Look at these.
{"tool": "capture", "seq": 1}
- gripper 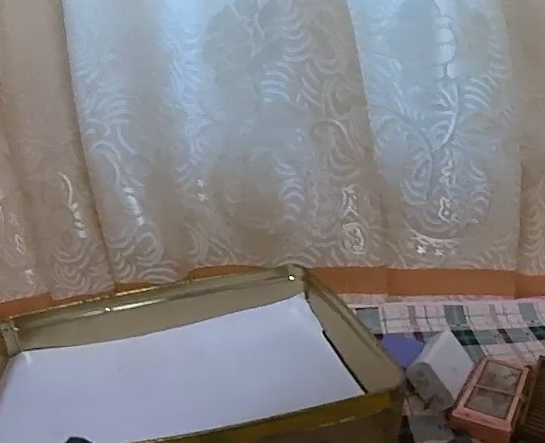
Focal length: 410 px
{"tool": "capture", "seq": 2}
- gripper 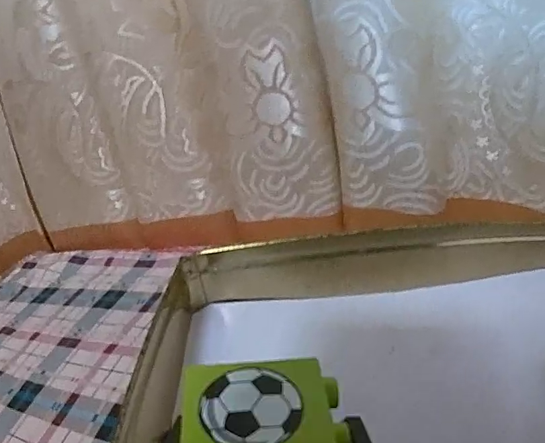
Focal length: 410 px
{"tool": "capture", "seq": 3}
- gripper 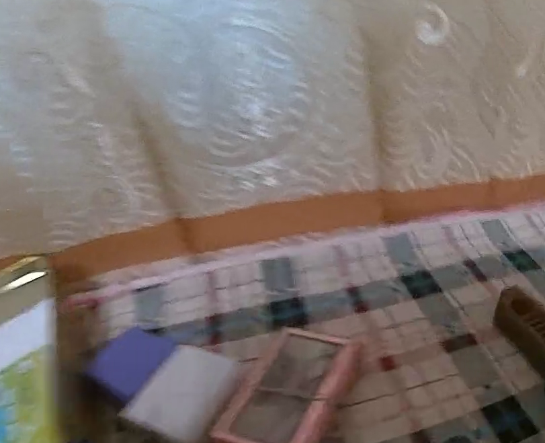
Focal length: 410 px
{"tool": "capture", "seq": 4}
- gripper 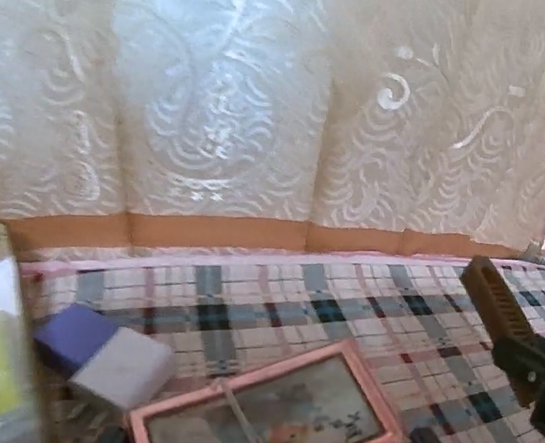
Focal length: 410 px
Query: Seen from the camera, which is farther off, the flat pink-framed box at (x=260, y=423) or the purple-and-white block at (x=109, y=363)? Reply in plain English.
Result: Of the flat pink-framed box at (x=260, y=423) and the purple-and-white block at (x=109, y=363), the one farther from the camera is the purple-and-white block.
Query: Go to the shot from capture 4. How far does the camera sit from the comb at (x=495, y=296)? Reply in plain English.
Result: Relative to the camera, the comb at (x=495, y=296) sits at a depth of 8.4 in.
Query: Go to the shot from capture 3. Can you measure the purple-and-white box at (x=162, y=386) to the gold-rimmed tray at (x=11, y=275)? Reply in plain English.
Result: The actual distance between the purple-and-white box at (x=162, y=386) and the gold-rimmed tray at (x=11, y=275) is close to 6.2 in.
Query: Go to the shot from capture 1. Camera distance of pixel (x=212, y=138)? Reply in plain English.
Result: Relative to the camera, pixel (x=212, y=138) sits at a depth of 15.7 in.
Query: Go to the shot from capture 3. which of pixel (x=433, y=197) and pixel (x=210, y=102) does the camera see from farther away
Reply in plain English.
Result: For pixel (x=433, y=197) versus pixel (x=210, y=102), the deeper object is pixel (x=433, y=197).
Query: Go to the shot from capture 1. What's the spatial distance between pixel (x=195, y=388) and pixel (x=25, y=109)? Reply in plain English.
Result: From pixel (x=195, y=388) to pixel (x=25, y=109) it is 12.5 in.
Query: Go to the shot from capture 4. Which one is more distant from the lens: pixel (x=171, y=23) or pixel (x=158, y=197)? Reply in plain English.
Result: Between pixel (x=158, y=197) and pixel (x=171, y=23), the one that lies farther from the camera is pixel (x=158, y=197).
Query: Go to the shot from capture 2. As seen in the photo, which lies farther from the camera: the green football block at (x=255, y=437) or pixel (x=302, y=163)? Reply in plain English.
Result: Comparing the green football block at (x=255, y=437) with pixel (x=302, y=163), the object at greater depth is pixel (x=302, y=163).
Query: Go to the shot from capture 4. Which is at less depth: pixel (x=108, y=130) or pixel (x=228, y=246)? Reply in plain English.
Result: Comparing pixel (x=108, y=130) with pixel (x=228, y=246), the nearer to the camera is pixel (x=108, y=130).
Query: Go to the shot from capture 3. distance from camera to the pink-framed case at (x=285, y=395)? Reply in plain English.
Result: Seen from the camera, the pink-framed case at (x=285, y=395) lies at a depth of 6.2 in.
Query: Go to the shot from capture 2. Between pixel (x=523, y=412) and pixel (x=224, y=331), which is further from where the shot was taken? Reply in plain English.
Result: Between pixel (x=224, y=331) and pixel (x=523, y=412), the object deeper in the scene is pixel (x=224, y=331).
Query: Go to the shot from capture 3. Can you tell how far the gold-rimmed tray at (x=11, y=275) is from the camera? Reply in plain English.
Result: The photo places the gold-rimmed tray at (x=11, y=275) at a depth of 9.5 in.
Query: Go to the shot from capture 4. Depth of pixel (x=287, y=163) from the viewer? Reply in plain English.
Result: Pixel (x=287, y=163) sits 12.3 in from the camera.
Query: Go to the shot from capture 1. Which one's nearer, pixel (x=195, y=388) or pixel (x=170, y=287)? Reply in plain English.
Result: Pixel (x=195, y=388) and pixel (x=170, y=287) differ in depth, and the closer of them is pixel (x=195, y=388).
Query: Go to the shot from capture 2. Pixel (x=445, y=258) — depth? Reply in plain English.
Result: The depth of pixel (x=445, y=258) is 9.6 in.
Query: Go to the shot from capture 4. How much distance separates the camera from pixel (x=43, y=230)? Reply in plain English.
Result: In camera coordinates, pixel (x=43, y=230) has a depth of 11.2 in.
